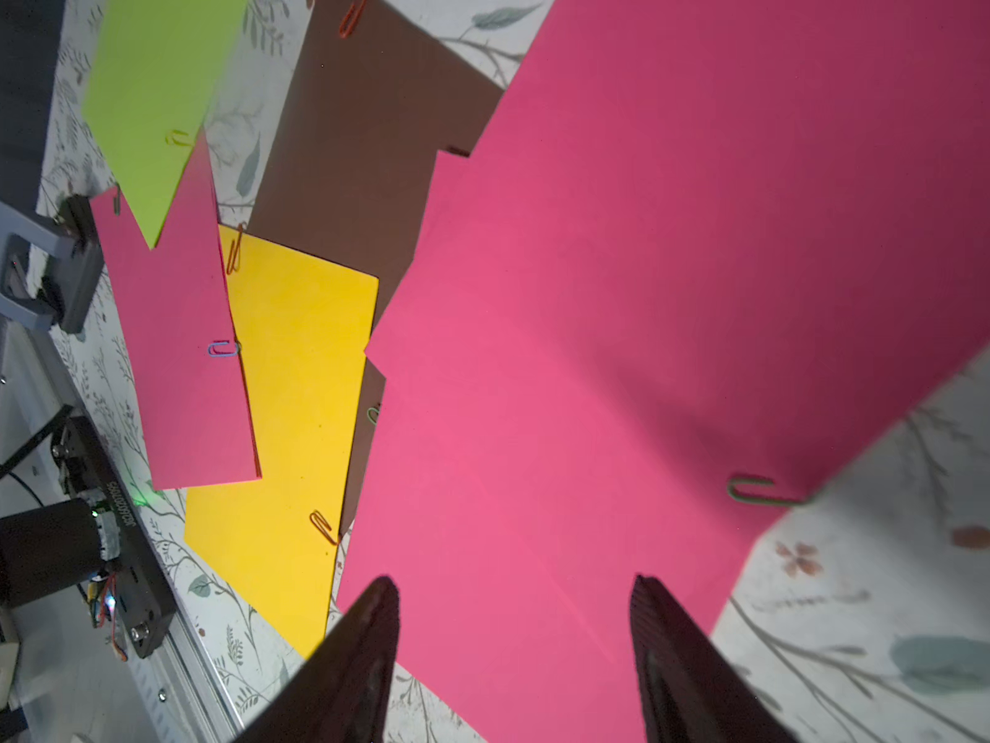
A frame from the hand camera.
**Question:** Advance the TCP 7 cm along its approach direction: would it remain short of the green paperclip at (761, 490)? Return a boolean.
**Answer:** false

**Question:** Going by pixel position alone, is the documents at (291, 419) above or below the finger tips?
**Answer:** In the camera image, the documents at (291, 419) is above the finger tips.

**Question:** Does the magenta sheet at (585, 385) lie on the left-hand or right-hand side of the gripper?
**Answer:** Right.

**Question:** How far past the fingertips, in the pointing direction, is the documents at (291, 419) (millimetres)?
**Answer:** 125 mm from the fingertips.

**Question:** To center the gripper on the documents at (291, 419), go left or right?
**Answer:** Confirmed: left.

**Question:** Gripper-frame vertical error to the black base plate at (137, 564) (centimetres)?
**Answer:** It's 18.3 cm down.

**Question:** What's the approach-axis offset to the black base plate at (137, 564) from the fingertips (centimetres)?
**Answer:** Close to 15.6 cm.

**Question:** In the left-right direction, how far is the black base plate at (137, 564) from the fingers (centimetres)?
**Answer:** Roughly 29.5 cm to the left.

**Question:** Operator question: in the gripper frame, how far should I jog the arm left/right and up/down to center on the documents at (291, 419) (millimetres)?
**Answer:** It's 125 mm to the left and 37 mm down.

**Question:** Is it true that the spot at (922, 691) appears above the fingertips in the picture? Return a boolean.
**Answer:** False.

